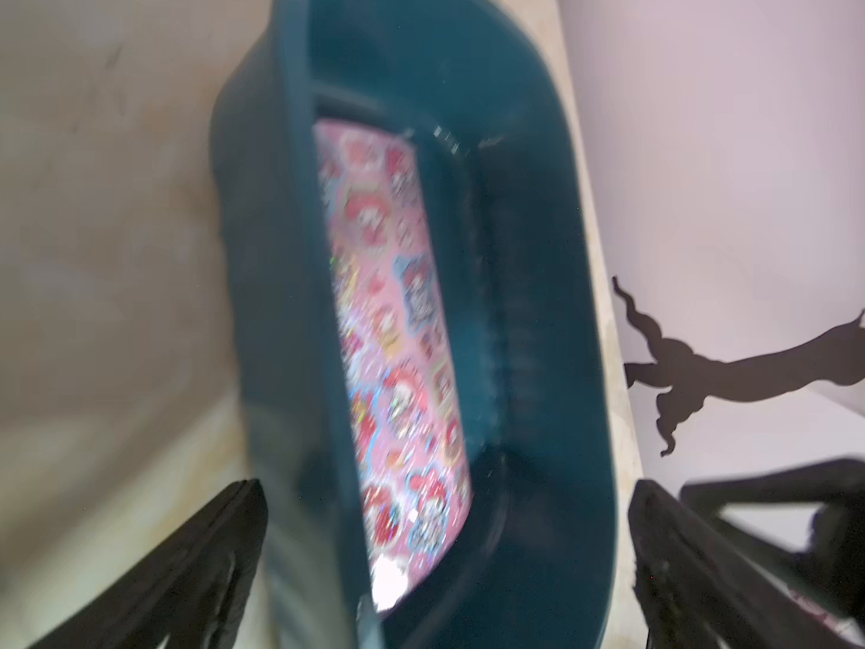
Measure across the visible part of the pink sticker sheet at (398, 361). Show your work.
Physical span ≈ 17.8 cm
Opposite edges: (368, 127), (426, 575)
Span in pixels = √((426 − 368)² + (575 − 127)²) = 452 px
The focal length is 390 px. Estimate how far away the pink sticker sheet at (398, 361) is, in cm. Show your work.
Depth = focal length × physical span ÷ span in pixels = 390 × 17.8 ÷ 452 = 15.4 cm
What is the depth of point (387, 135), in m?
0.175
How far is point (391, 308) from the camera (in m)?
0.162
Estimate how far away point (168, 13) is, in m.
0.115
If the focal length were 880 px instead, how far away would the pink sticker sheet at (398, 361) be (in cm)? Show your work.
Depth = focal length × physical span ÷ span in pixels = 880 × 17.8 ÷ 452 = 34.7 cm
